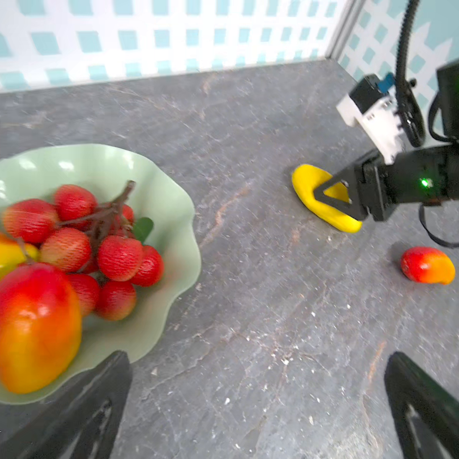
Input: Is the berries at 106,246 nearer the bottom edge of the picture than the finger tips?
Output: no
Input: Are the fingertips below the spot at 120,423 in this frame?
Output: no
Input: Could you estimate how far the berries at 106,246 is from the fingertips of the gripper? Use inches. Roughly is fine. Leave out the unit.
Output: 8
